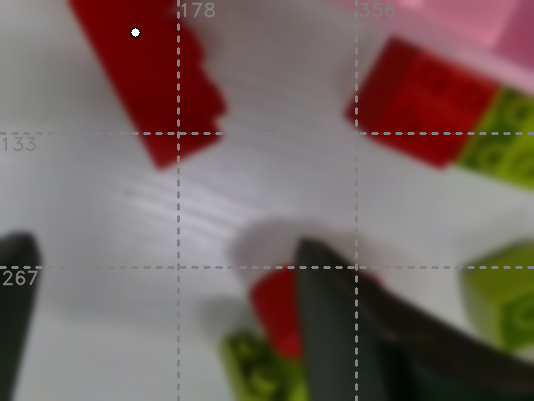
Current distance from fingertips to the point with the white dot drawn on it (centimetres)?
5 centimeters.
